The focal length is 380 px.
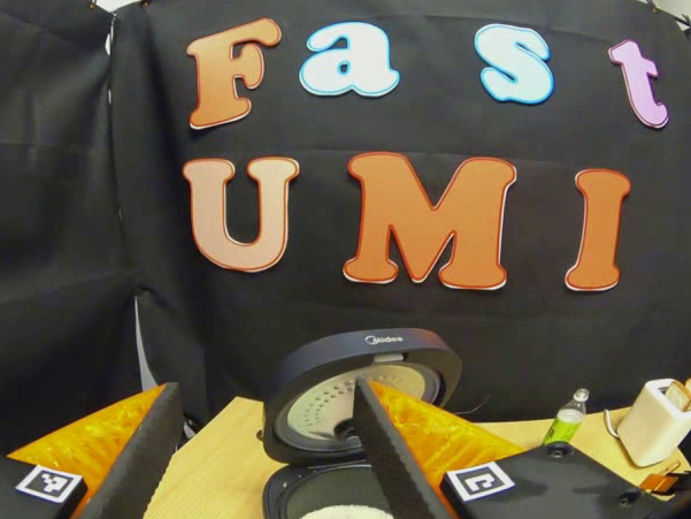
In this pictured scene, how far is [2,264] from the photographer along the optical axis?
1.697 feet

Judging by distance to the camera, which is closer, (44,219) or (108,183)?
(44,219)

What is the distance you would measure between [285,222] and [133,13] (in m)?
0.936

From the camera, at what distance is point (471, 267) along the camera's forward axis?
777 mm

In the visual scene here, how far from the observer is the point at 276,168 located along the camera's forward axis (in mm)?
807

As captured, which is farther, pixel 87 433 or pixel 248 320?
pixel 248 320

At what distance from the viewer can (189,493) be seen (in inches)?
19.19

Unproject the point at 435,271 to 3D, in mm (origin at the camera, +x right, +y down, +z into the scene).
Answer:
(198, 30, 794)

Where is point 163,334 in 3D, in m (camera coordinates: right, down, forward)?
(-0.549, 0.276, 1.018)

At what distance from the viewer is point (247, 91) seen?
79.1 centimetres

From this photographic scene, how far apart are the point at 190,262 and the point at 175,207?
7.37 inches

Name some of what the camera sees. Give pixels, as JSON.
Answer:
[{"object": "toaster", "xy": [658, 421]}]

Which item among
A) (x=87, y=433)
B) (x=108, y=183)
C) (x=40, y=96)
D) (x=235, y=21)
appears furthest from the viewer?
(x=108, y=183)

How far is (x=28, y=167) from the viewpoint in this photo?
57.6 cm

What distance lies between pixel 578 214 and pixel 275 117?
757 millimetres

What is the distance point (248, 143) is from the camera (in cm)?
81.5

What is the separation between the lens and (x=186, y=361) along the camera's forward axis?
1061mm

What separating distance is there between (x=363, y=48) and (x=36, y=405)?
123.4cm
